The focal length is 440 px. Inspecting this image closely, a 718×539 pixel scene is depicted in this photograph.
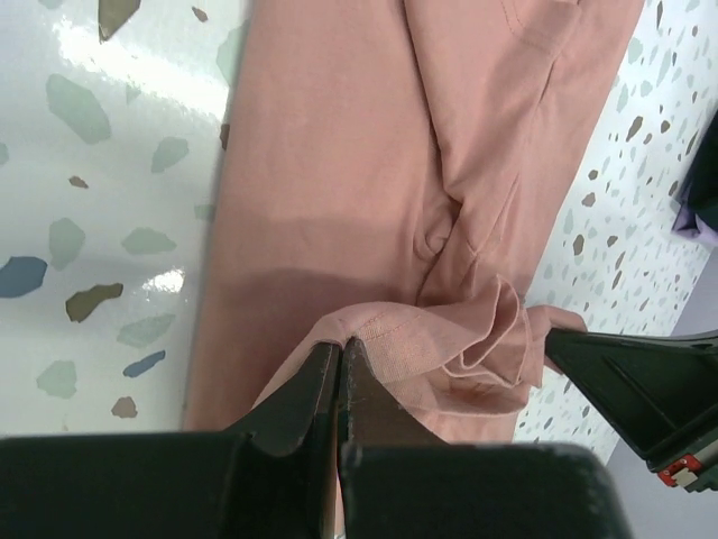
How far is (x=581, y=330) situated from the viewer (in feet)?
0.883

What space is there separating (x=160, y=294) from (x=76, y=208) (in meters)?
0.042

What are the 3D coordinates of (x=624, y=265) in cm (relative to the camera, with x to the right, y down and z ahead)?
(25.9, -0.8, 43.5)

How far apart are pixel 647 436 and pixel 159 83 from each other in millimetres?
278

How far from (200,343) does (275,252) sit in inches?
1.91

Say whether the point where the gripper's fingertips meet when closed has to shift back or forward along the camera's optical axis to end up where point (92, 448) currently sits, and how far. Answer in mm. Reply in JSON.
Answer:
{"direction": "back", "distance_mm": 116}

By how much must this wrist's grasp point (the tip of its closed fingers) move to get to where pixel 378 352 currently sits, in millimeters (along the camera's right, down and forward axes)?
(13, 4, 8)

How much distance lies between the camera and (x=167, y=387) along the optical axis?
0.181 metres

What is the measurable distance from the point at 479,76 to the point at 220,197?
0.442 ft

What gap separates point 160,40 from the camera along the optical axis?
137 mm

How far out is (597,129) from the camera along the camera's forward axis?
31.4cm

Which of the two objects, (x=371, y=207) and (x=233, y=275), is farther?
(x=371, y=207)

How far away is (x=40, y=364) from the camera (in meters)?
0.149

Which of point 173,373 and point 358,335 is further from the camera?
point 173,373

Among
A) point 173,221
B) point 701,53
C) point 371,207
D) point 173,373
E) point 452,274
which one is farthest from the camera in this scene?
point 701,53

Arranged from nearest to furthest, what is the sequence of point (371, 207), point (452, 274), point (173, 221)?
point (173, 221) < point (371, 207) < point (452, 274)

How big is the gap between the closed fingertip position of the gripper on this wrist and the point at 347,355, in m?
0.027

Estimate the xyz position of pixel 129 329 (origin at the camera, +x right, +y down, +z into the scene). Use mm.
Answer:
(-89, 21, 163)

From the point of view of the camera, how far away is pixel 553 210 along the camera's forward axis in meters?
0.288

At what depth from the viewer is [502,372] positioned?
22.8 cm

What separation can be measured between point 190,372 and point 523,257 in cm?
21.3

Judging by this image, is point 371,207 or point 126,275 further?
point 371,207

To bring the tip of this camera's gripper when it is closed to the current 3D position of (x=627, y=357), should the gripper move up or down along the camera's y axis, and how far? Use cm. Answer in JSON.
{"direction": "down", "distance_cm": 2.2}

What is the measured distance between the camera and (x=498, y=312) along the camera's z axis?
21.9 centimetres

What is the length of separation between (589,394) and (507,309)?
83mm

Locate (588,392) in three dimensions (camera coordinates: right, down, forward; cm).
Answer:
(12.8, 6.9, 25.0)

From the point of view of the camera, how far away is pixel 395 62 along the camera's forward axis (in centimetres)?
18.8
